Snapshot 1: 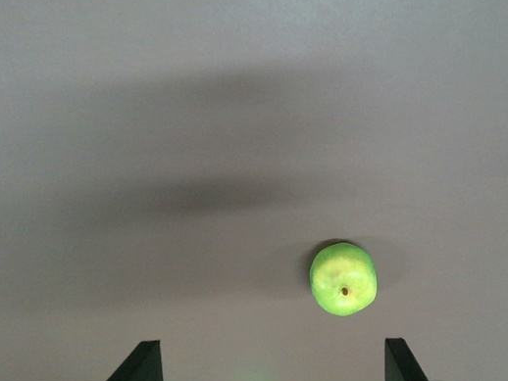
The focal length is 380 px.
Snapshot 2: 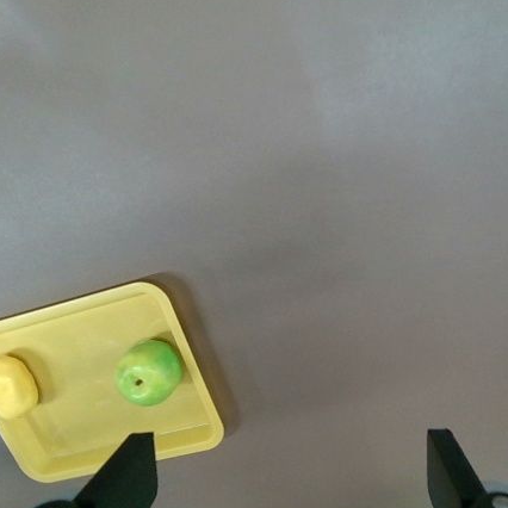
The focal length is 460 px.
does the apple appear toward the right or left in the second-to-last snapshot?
Right
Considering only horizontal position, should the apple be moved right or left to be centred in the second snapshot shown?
Right
